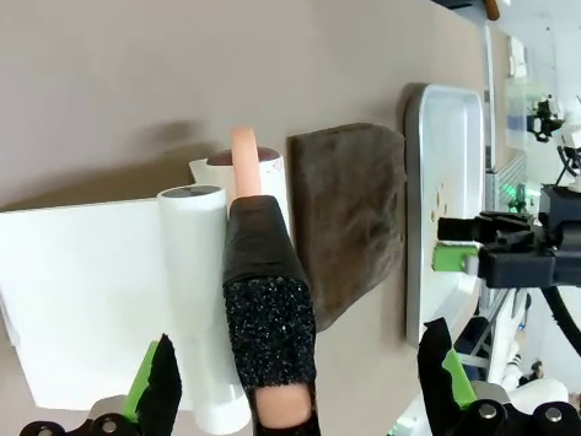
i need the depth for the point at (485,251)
1.1 feet from the camera.
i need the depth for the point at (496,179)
5.6 feet from the camera.
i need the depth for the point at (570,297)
9.5 feet from the camera.
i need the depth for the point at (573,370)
10.0 feet from the camera.
